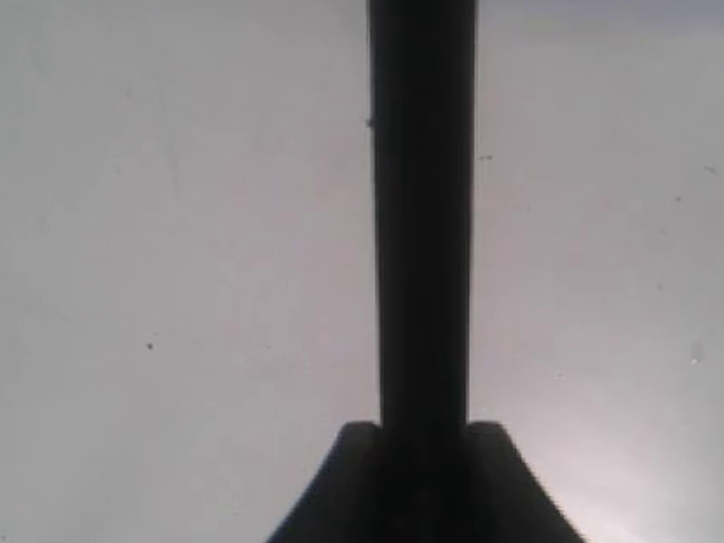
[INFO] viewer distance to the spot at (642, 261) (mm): 183
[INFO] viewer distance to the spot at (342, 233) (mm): 212
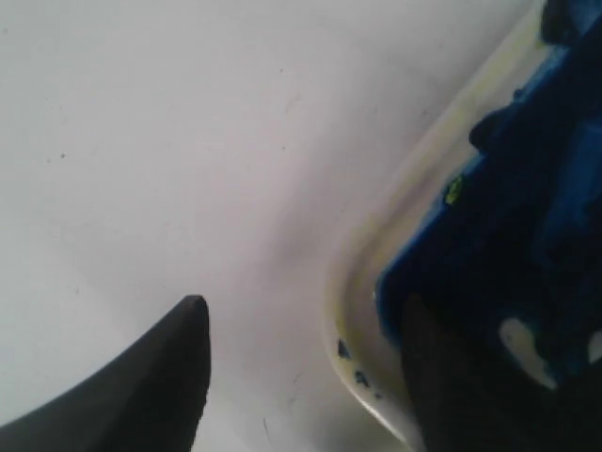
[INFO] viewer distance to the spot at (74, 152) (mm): 169
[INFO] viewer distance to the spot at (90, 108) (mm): 171
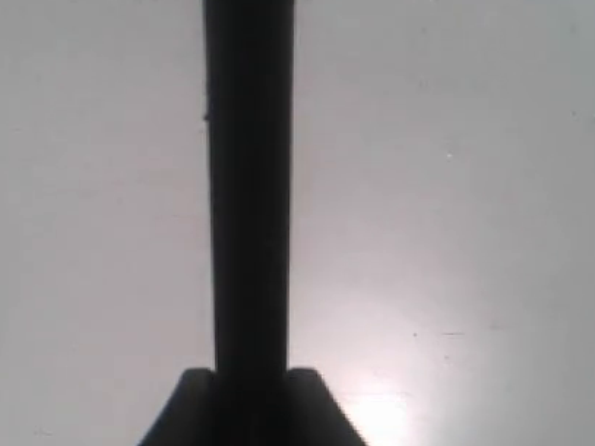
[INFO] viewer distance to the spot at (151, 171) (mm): 234
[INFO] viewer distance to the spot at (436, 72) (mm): 182
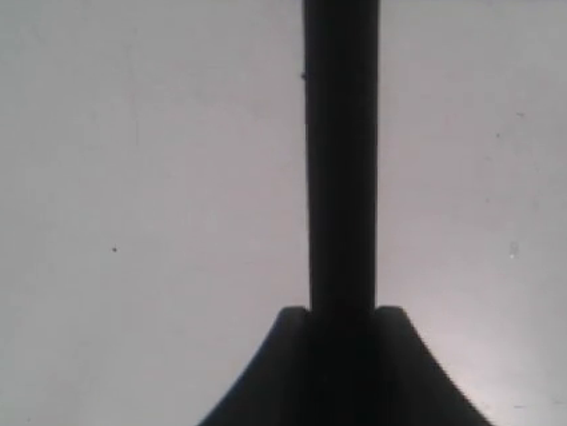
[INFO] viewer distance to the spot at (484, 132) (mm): 183
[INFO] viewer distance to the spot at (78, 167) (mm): 262
